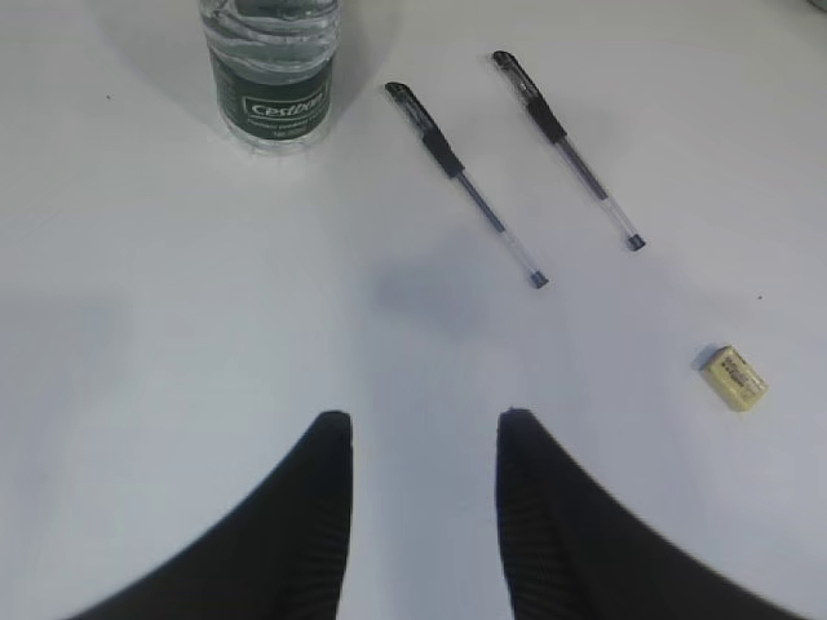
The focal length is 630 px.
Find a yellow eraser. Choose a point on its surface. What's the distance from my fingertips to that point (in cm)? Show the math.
Where the fingertips would meet: at (426, 456), depth ≈ 12.0 cm
Yellow eraser: at (737, 377), depth ≈ 36.8 cm
Ahead = object depth − fingertip depth = 36.8 − 12.0 = 24.8 cm
Right of the fingertips ≈ 18.3 cm
Down from the fingertips ≈ 1.9 cm
Total distance = √(ahead² + right² + down²) = √(24.8² + 18.3² + 1.9²) = 30.9 cm
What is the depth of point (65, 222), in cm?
33.1
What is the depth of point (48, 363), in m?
0.313
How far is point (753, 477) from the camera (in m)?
0.365
